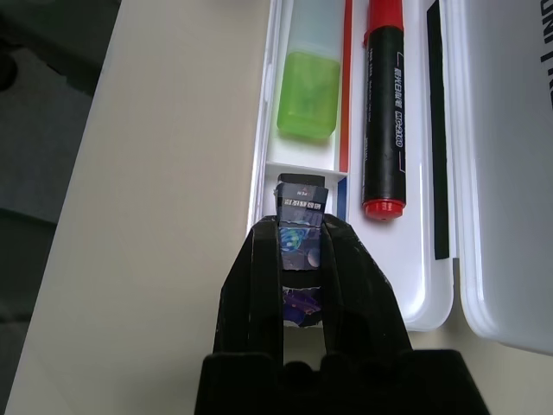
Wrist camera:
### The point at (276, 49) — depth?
The point at (276, 49) sits about 6.8 inches away.

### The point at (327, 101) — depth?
The point at (327, 101) sits about 6.2 inches away.

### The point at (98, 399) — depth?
The point at (98, 399) sits about 5.0 inches away.

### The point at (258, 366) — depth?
The point at (258, 366) sits about 2.4 inches away.

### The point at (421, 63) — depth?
The point at (421, 63) sits about 7.1 inches away.

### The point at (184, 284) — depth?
The point at (184, 284) sits about 5.5 inches away.

